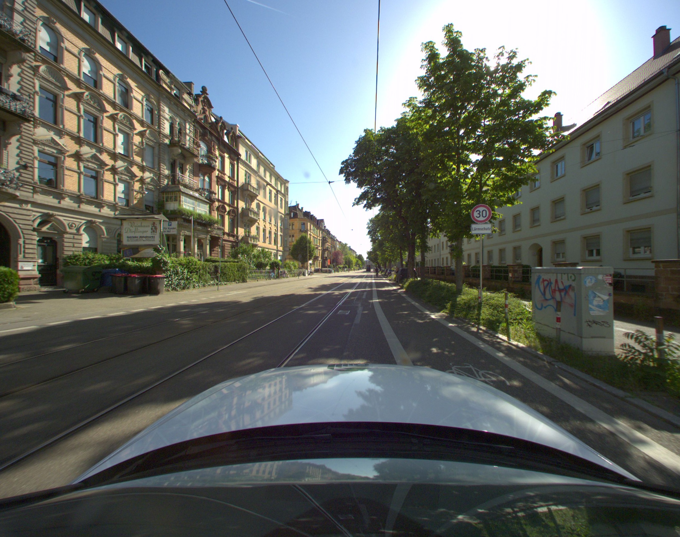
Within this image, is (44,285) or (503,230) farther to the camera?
(503,230)

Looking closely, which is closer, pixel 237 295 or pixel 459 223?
pixel 459 223

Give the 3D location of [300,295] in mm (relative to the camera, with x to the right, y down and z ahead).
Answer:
(-2338, 1508, 13516)

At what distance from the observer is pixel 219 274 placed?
20927 mm

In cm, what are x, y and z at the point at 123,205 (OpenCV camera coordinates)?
(-1646, -450, 1892)

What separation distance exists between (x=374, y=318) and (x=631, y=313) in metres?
7.33

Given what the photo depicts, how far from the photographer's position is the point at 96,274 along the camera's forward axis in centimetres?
1406

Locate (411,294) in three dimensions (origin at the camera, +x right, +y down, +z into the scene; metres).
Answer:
(3.87, 1.55, 14.78)

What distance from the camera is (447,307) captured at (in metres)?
8.82

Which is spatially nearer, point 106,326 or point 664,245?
point 106,326

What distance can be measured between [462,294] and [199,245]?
27.1 meters

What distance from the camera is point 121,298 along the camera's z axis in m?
12.4

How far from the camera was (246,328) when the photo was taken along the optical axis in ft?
20.8

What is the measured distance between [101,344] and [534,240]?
26668 millimetres

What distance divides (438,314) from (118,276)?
16.3 meters

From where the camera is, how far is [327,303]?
10660mm

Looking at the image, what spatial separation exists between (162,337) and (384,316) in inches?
222

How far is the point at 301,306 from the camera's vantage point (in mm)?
9740

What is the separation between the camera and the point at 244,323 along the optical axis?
22.8 feet

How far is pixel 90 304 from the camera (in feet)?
33.9

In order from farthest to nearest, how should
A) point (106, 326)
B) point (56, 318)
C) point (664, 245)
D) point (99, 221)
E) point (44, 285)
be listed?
point (99, 221)
point (44, 285)
point (664, 245)
point (56, 318)
point (106, 326)

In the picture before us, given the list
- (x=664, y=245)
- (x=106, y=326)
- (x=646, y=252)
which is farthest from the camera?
(x=646, y=252)

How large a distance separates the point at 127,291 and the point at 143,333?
10.5 m
